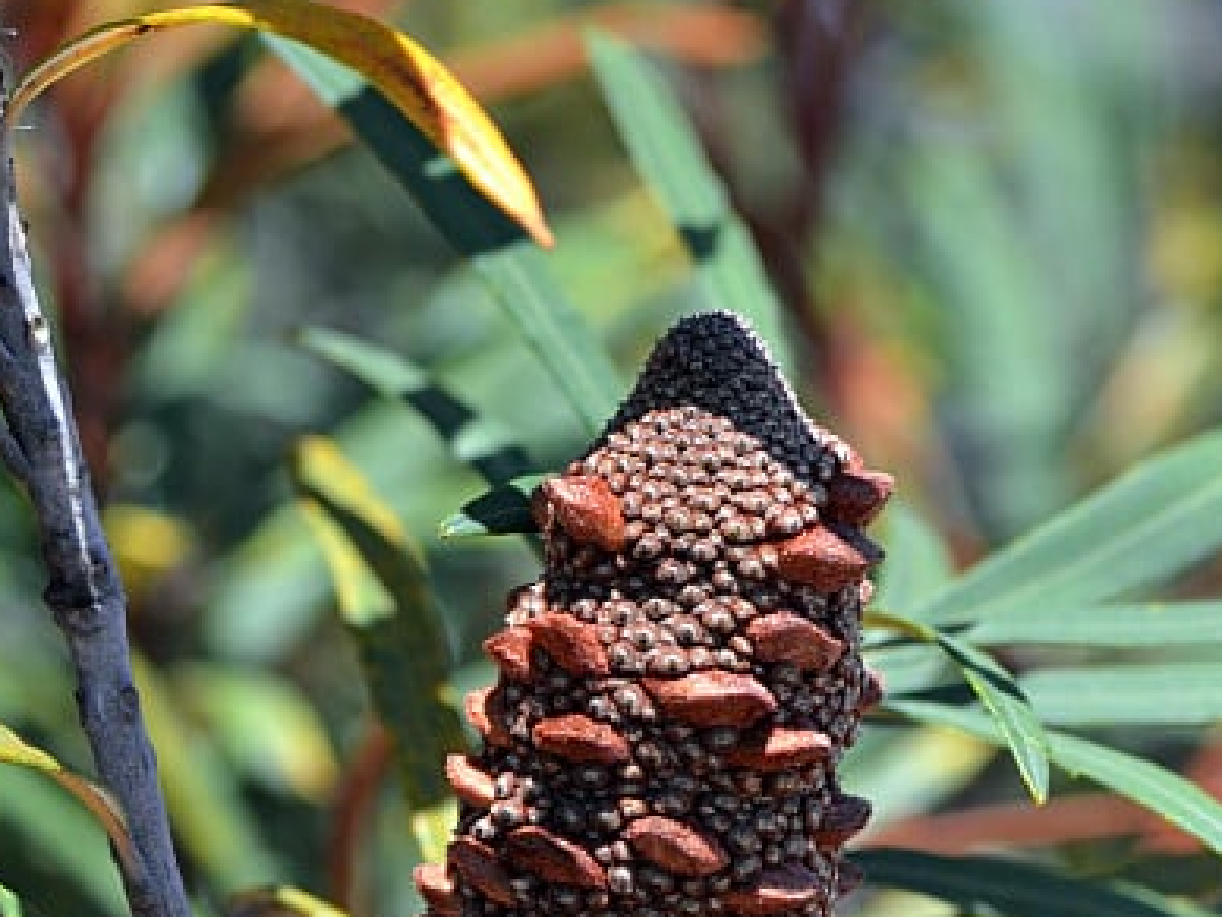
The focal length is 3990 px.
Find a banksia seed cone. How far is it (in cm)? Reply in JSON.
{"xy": [634, 871], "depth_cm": 40.0}
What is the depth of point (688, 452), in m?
0.403
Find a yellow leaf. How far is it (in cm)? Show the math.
Pixel: (351, 48)
Opposite edges: (67, 42), (527, 174)
Apparent size = sqrt((527 - 67)**2 + (174 - 42)**2) = 479 px
True size ~ 4.8 cm
Distance = focal length * true size / apparent size = 3990 * 4.8 / 479 = 40.0 cm
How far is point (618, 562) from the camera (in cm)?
40.3
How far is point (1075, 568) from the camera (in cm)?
51.0
